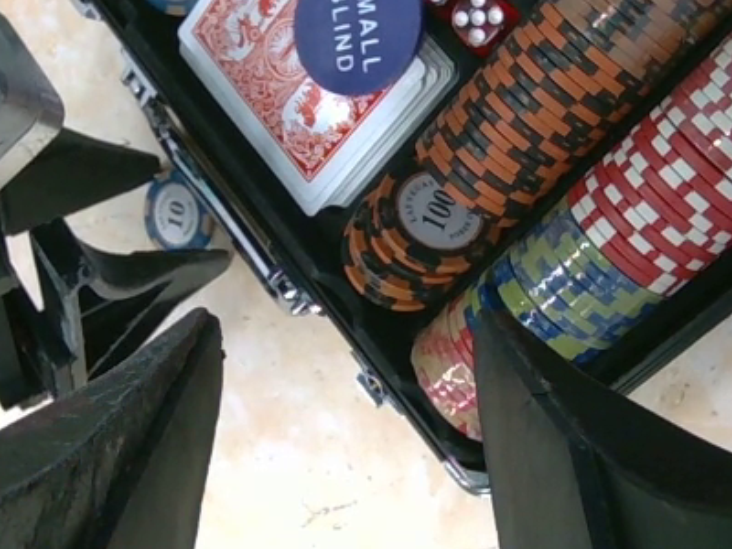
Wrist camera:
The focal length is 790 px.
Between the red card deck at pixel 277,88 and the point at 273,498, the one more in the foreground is the red card deck at pixel 277,88.
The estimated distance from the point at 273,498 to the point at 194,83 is 0.175m.
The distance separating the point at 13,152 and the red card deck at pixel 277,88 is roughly 0.098m.
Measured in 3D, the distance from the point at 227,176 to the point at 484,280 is 0.101m.
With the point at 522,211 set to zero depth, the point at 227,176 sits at 0.046m.
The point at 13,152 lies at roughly 0.202m from the camera.
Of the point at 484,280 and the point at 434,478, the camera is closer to the point at 484,280.
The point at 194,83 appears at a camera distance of 0.295m.
